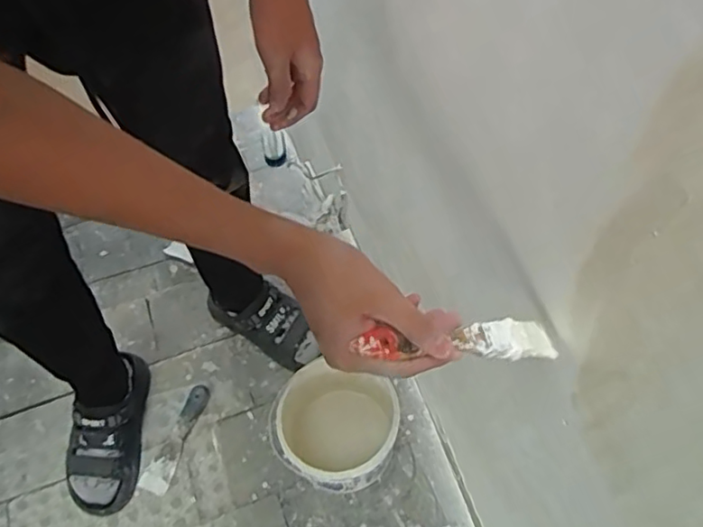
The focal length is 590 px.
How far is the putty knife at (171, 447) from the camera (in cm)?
107.1
